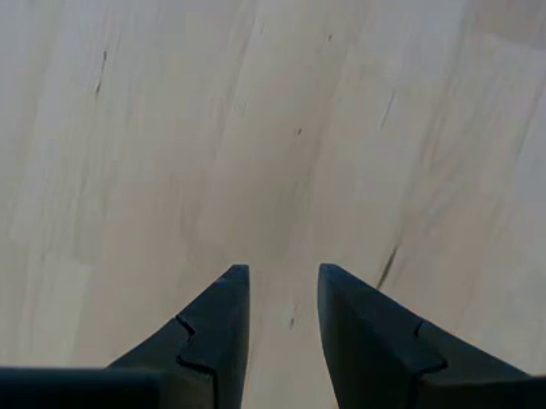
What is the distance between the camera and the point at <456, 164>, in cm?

About 22.0cm.

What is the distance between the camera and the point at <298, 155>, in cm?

About 21.4cm.

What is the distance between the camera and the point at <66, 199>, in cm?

About 20.7cm.

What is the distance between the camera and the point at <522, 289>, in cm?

About 22.5cm.

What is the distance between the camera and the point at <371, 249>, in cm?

About 21.9cm.

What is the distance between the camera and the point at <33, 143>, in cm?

About 20.5cm.

